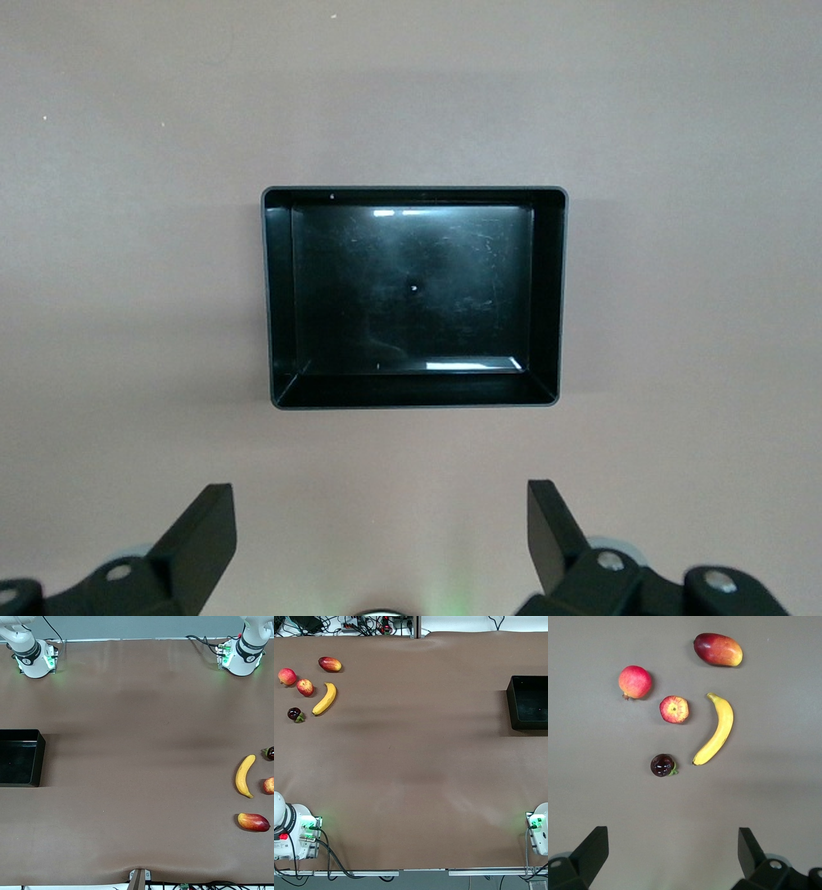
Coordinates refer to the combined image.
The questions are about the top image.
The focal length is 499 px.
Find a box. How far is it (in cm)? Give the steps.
Location: (415, 392)
Edges: (267, 298), (561, 298)
Size in pixels = 561 - 267 = 294 px
True size ≈ 33.0 cm
Depth = focal length · true size / size in pixels = 499 · 33.0 / 294 = 56.0 cm
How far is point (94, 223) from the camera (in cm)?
61.3
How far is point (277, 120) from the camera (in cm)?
59.9
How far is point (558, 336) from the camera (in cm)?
56.3
